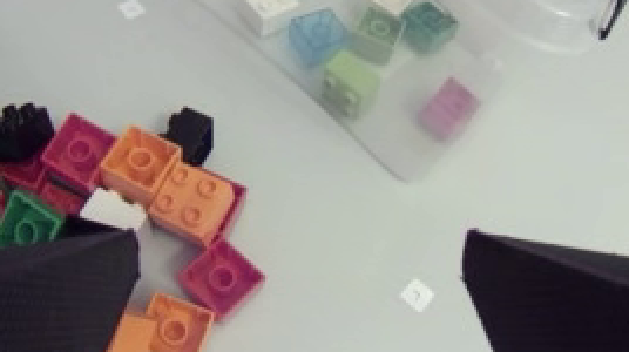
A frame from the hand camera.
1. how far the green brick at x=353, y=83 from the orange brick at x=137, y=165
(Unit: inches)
5.1
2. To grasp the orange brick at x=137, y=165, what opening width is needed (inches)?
1.3
